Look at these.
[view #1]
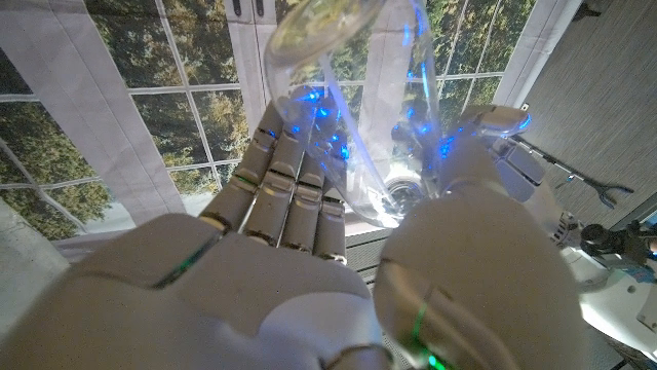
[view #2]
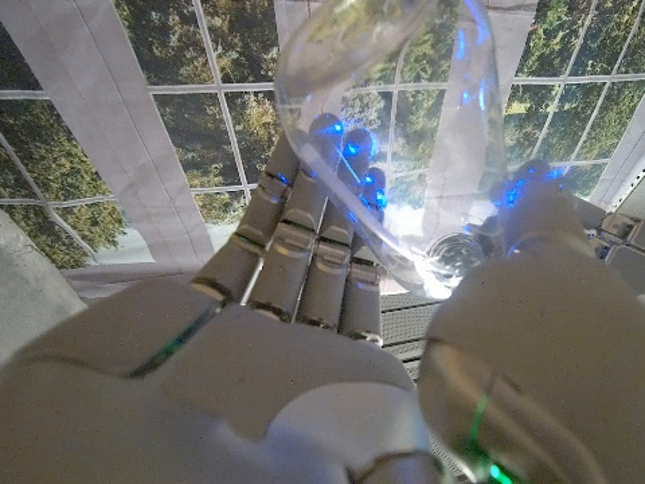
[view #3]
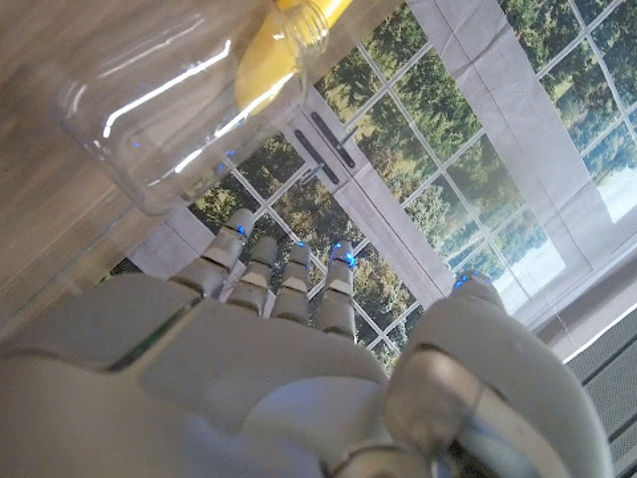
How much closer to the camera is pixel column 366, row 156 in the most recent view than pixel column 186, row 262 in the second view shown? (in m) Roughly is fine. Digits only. 0.24
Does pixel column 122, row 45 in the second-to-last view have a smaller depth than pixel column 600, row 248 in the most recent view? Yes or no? Yes.
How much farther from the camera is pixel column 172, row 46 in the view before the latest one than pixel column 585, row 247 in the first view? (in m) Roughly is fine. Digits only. 0.31
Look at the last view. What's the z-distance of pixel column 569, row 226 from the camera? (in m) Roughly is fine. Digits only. 0.67
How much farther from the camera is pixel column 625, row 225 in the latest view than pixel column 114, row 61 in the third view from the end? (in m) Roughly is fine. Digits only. 0.21
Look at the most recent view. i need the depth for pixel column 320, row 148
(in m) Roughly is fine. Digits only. 0.60
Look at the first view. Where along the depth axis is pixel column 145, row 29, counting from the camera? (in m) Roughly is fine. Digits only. 0.45
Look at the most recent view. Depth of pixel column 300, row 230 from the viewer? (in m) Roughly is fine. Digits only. 0.63
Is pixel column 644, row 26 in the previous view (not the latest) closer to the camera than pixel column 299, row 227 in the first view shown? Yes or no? No.
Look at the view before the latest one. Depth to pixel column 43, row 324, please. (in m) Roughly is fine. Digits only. 0.84
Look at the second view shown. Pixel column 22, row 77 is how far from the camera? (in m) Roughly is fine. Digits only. 0.56
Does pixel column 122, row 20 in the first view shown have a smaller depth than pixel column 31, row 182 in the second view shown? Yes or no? Yes.
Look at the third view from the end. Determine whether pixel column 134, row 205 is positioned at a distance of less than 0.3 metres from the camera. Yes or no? No.
